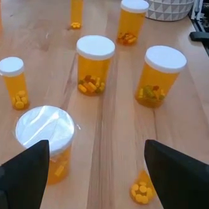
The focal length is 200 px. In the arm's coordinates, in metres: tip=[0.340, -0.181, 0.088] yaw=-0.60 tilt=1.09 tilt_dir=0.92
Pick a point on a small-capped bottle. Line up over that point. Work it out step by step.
Small-capped bottle: at (14, 80)
Going straight down, the gripper lands at: (82, 207)
Offset right in the image ≈ -0.077 m
Offset up in the image ≈ 0.111 m
Image right, in the arm's axes = (cos(yaw), sin(yaw)) = (cos(-0.60), sin(-0.60)) = (0.825, -0.565)
Image up, in the arm's axes = (-sin(yaw), cos(yaw)) = (0.565, 0.825)
Move = offset right · image right + offset up · image up = -0.077 · (0.825, -0.565) + 0.111 · (0.565, 0.825) = (-0.001, 0.135) m
Target = tip + move = (0.340, -0.181) + (-0.001, 0.135) = (0.339, -0.046) m
Distance to move = √((-0.001)² + 0.135²) = 0.135 m
Lined up to begin with (within 0.02 m)? 0.135 ≥ 0.02, so no
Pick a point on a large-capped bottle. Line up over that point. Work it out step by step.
Large-capped bottle: at (46, 126)
Going straight down, the gripper lands at: (82, 207)
Offset right in the image ≈ -0.033 m
Offset up in the image ≈ 0.036 m
Image right, in the arm's axes = (cos(yaw), sin(yaw)) = (cos(-0.60), sin(-0.60)) = (0.825, -0.565)
Image up, in the arm's axes = (-sin(yaw), cos(yaw)) = (0.565, 0.825)
Move = offset right · image right + offset up · image up = -0.033 · (0.825, -0.565) + 0.036 · (0.565, 0.825) = (-0.007, 0.048) m
Target = tip + move = (0.340, -0.181) + (-0.007, 0.048) = (0.333, -0.133) m
Distance to move = √((-0.007)² + 0.048²) = 0.049 m
Lined up to begin with (within 0.02 m)? 0.049 ≥ 0.02, so no
